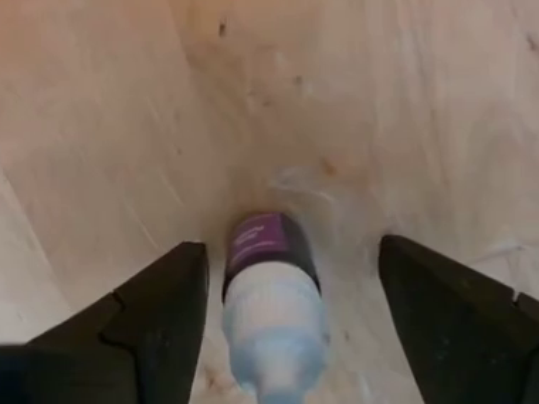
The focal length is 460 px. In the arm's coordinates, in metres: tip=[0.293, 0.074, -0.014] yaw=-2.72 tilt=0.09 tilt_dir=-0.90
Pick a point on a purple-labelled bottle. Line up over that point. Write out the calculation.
Purple-labelled bottle: pixel (268, 306)
Going straight down, the gripper lands at: (296, 251)
Offset right in the image ≈ -0.007 m
Offset up in the image ≈ 0.006 m (as if seen from straight overhead; perspective puts the point's pixel below the landing spot)
Image right, in the arm's axes = (cos(yaw), sin(yaw)) = (cos(-2.72), sin(-2.72)) = (-0.912, -0.409)
Image up, in the arm's axes = (-sin(yaw), cos(yaw)) = (0.409, -0.912)
Move = offset right * image right + offset up * image up = -0.007 * (-0.912, -0.409) + 0.006 * (0.409, -0.912) = (0.009, -0.003) m
Target = tip + move = (0.293, 0.074) + (0.009, -0.003) = (0.302, 0.071) m
Length of the move = sqrt(0.009^2 + (-0.003)^2) = 0.009 m
Already lined up (within 0.02 m)? 0.009 < 0.02, so yes
